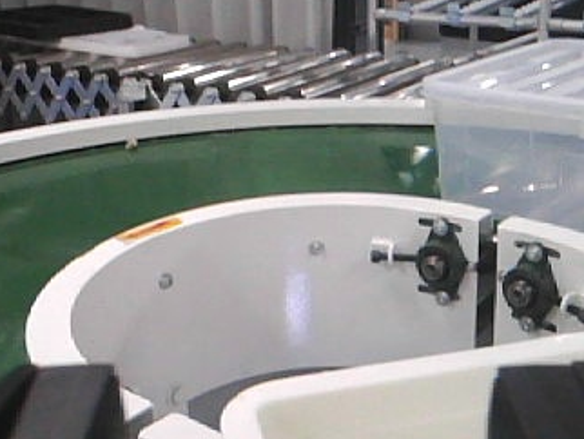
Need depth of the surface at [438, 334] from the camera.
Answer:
1131 millimetres
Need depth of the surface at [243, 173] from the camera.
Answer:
1394 millimetres
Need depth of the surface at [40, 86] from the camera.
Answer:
2581 millimetres
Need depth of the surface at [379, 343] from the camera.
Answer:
1167 millimetres
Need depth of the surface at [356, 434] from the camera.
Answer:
366 millimetres
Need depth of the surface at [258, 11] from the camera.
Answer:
2855 millimetres
